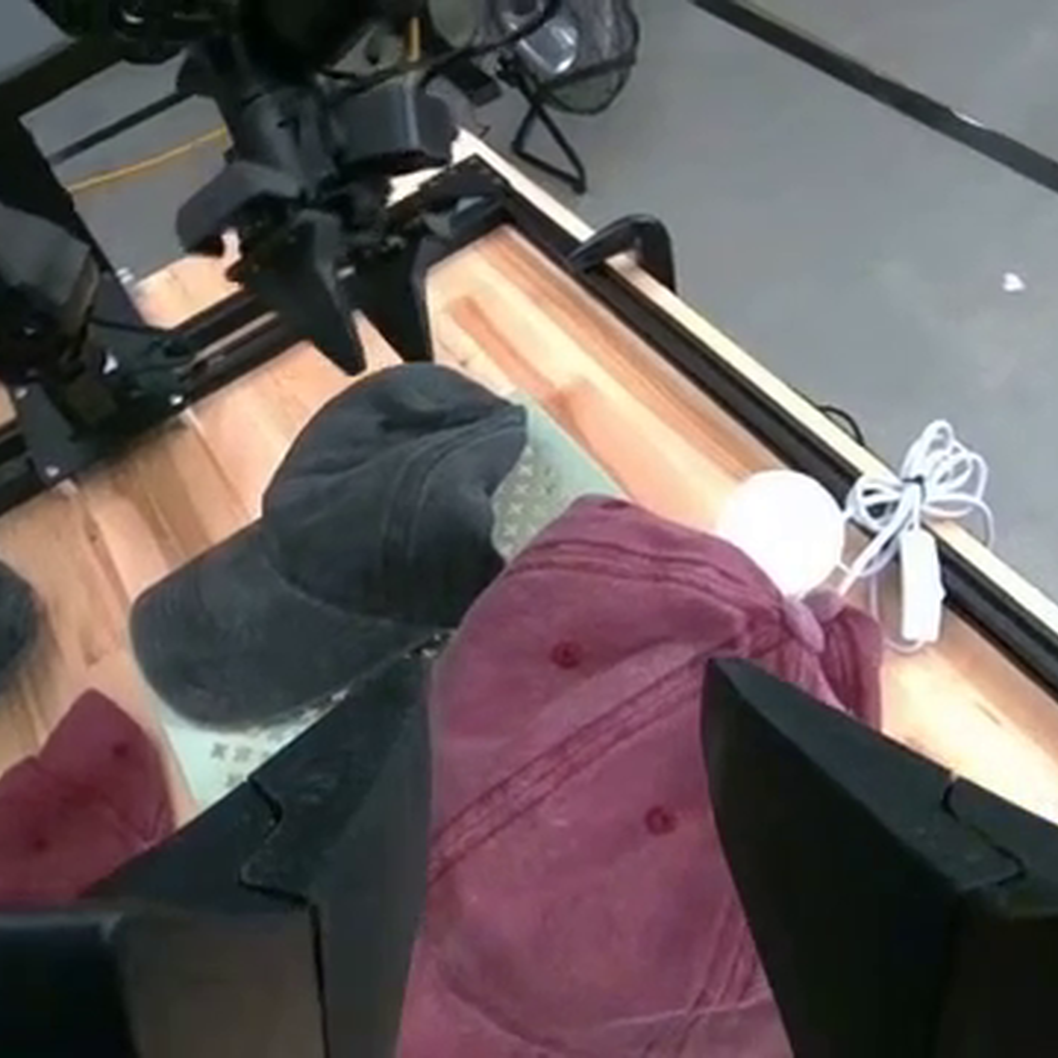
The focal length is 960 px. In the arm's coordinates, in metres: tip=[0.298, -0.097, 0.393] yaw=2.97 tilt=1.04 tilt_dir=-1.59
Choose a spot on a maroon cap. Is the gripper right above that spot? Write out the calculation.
Maroon cap: at (586, 944)
Where the gripper would land: (705, 1001)
Gap right in the image ≈ -0.029 m
Gap up in the image ≈ 0.014 m
Image right, in the arm's axes = (cos(yaw), sin(yaw)) = (cos(2.97), sin(2.97)) = (-0.985, 0.171)
Image up, in the arm's axes = (-sin(yaw), cos(yaw)) = (-0.171, -0.985)
Move = gap right * image right + gap up * image up = -0.029 * (-0.985, 0.171) + 0.014 * (-0.171, -0.985) = (0.026, -0.019) m
Target = tip + move = (0.298, -0.097) + (0.026, -0.019) = (0.324, -0.116) m
Distance to move = sqrt(0.026^2 + (-0.019)^2) = 0.032 m
Lined up (within 0.02 m)? 0.032 >= 0.02, so no
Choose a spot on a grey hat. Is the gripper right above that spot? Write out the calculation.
Grey hat: at (339, 583)
Where the gripper would land: (705, 1001)
Gap right in the image ≈ -0.137 m
Gap up in the image ≈ 0.181 m
Image right, in the arm's axes = (cos(yaw), sin(yaw)) = (cos(2.97), sin(2.97)) = (-0.985, 0.171)
Image up, in the arm's axes = (-sin(yaw), cos(yaw)) = (-0.171, -0.985)
Move = gap right * image right + gap up * image up = -0.137 * (-0.985, 0.171) + 0.181 * (-0.171, -0.985) = (0.104, -0.202) m
Target = tip + move = (0.298, -0.097) + (0.104, -0.202) = (0.402, -0.299) m
Distance to move = sqrt(0.104^2 + (-0.202)^2) = 0.227 m
Lined up (within 0.02 m)? 0.227 >= 0.02, so no
